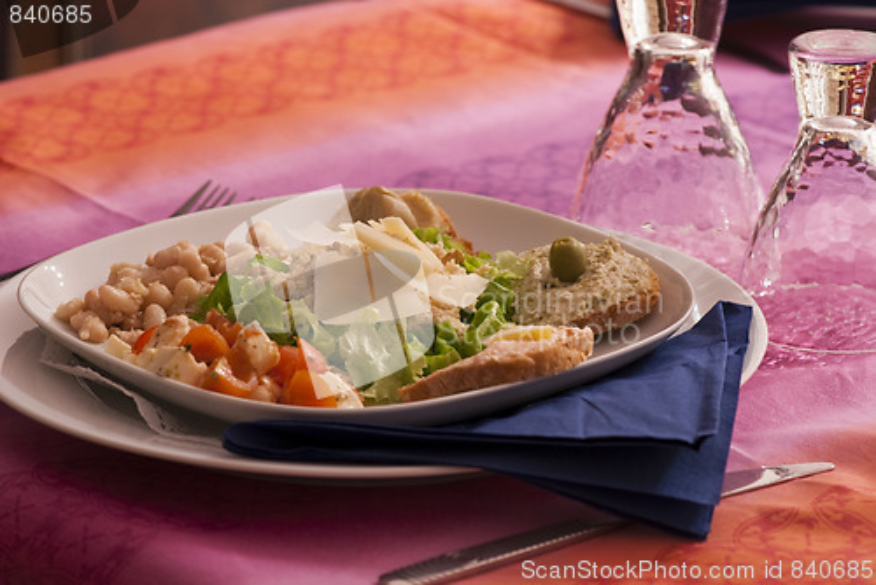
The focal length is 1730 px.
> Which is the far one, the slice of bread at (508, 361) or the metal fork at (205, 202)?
The metal fork is more distant.
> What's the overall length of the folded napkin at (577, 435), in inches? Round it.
Roughly 6 inches.
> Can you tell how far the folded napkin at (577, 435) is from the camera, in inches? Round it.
Around 22 inches.
